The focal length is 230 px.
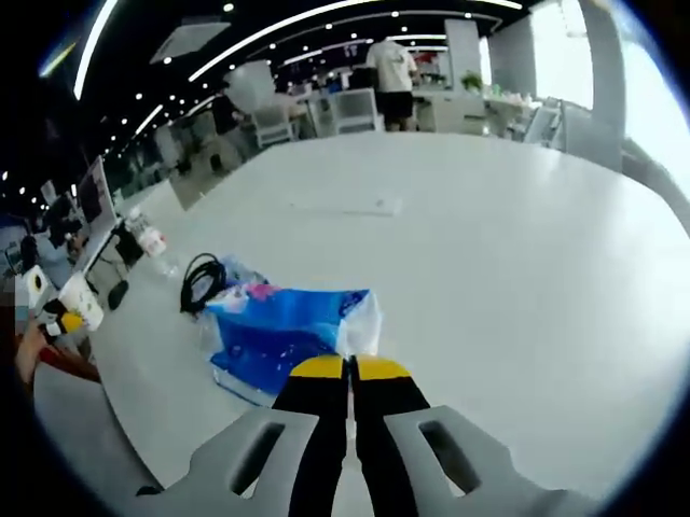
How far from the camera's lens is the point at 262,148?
2.746 m

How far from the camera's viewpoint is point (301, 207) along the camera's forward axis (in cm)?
48.2

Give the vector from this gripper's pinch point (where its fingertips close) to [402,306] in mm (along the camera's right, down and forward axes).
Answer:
(52, 7, 134)

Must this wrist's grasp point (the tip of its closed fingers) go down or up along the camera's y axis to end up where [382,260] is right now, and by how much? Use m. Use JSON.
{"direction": "up", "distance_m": 0.047}

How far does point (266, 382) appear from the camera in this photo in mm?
137

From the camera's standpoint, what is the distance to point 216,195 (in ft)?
2.279

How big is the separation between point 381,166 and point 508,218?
14.02 inches

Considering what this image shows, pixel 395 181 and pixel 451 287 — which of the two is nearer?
pixel 451 287

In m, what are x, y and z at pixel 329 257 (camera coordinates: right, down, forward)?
(-0.031, 0.006, 0.347)

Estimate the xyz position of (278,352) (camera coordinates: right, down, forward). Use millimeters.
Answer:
(-47, 66, 138)

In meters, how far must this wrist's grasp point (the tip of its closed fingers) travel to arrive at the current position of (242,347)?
0.100

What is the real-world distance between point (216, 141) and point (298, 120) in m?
2.033

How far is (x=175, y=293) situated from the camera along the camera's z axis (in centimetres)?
35.2

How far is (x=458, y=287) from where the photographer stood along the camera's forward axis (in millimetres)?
264

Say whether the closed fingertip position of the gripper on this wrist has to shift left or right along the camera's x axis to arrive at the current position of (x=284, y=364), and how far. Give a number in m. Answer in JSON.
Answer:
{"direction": "left", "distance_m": 0.055}

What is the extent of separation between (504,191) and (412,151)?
0.326m

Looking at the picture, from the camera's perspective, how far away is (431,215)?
1.241ft

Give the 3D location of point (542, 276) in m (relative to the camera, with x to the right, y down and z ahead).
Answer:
(0.274, 0.031, 0.237)

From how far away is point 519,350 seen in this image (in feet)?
0.595

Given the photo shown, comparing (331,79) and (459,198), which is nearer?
(459,198)

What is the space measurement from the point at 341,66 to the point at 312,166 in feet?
9.007

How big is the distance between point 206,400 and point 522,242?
1.652 feet

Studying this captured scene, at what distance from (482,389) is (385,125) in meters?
2.639

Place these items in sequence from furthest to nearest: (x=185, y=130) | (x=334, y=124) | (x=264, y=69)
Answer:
(x=185, y=130), (x=264, y=69), (x=334, y=124)

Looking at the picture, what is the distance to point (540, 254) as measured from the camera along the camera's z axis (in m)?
0.264

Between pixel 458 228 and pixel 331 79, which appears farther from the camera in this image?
pixel 331 79

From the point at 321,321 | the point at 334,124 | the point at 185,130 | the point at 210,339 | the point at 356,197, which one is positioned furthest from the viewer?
the point at 185,130
